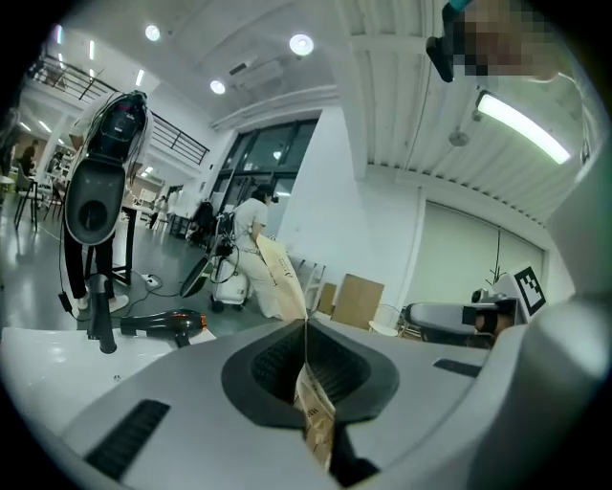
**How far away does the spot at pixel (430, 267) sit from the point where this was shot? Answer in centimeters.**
189.5 cm

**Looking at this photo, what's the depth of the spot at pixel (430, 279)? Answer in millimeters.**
1863 mm

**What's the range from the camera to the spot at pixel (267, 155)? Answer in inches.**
155.9 in

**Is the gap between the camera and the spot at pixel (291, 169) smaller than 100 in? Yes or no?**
No

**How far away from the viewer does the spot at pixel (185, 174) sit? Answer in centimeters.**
432.2 cm

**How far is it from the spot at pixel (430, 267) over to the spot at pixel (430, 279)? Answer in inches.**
7.9 in

